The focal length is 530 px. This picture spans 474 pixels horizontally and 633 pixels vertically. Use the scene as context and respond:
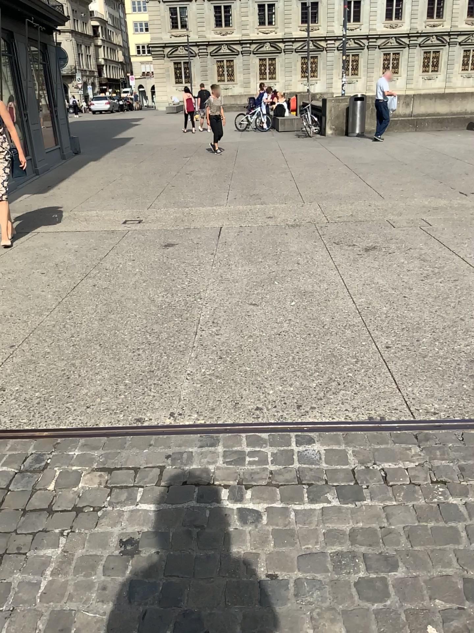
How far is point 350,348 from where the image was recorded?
3.23 m

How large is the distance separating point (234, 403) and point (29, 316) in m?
2.05

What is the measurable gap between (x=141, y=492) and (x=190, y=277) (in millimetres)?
2815

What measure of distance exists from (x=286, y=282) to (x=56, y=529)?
2974 millimetres

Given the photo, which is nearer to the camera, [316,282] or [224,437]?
[224,437]

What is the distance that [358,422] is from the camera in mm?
2479

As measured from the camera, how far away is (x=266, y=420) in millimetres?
2541

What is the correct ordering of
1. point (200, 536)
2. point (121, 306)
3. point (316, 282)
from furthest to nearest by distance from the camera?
point (316, 282), point (121, 306), point (200, 536)

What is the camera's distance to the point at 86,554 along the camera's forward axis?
1.81m

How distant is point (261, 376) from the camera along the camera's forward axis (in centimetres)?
295

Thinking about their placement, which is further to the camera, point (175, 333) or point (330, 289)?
point (330, 289)

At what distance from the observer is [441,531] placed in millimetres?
1834

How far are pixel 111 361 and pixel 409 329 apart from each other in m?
1.94

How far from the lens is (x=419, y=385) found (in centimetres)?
278

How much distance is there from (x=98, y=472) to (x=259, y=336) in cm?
155

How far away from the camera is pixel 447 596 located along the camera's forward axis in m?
1.62

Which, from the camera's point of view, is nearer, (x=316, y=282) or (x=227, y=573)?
(x=227, y=573)

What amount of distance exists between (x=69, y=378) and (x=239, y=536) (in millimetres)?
1555

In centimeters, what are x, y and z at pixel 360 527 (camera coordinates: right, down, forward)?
(45, 78, 188)

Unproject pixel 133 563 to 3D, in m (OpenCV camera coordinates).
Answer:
(-0.34, 0.85, 1.76)

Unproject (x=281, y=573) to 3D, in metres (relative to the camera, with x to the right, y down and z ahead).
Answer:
(0.15, 0.86, 1.71)

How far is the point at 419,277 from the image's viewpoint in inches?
175

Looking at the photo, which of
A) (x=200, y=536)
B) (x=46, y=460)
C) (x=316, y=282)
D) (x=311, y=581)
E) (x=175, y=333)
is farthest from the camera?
(x=316, y=282)
